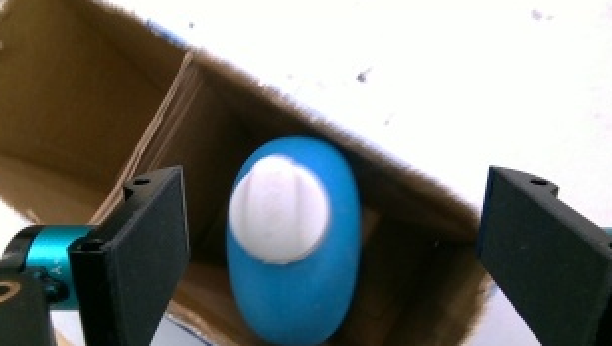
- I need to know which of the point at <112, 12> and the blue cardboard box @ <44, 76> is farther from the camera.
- The blue cardboard box @ <44, 76>.
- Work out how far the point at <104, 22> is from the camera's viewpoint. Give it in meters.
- 0.237 meters.
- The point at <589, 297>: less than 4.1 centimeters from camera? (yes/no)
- No.
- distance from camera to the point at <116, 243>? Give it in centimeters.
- 7.0 centimeters.
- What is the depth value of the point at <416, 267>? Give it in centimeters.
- 30.9 centimeters.
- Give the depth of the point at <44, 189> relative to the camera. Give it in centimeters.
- 22.6 centimeters.
